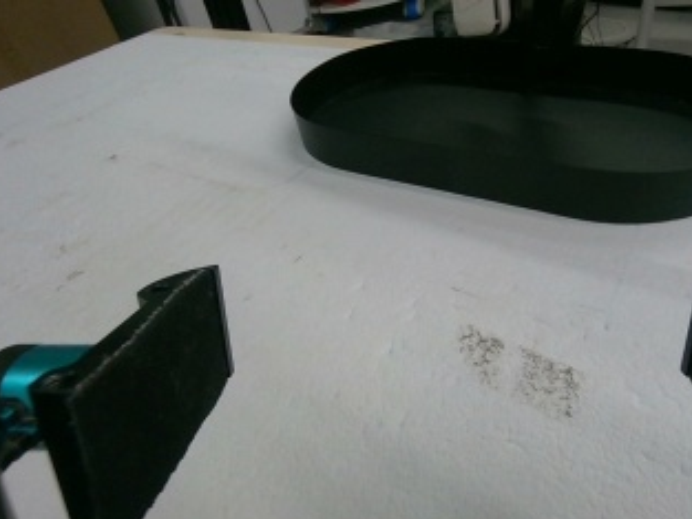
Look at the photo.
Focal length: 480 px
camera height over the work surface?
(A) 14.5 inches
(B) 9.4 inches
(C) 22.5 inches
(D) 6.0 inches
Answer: (D) 6.0 inches
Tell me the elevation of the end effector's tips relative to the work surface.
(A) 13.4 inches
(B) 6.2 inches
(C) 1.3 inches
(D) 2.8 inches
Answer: (D) 2.8 inches
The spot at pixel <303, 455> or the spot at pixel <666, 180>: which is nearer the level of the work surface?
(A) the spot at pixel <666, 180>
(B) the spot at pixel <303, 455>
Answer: (B) the spot at pixel <303, 455>
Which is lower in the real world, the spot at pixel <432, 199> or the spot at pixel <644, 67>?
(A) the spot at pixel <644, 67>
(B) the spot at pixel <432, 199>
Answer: (B) the spot at pixel <432, 199>
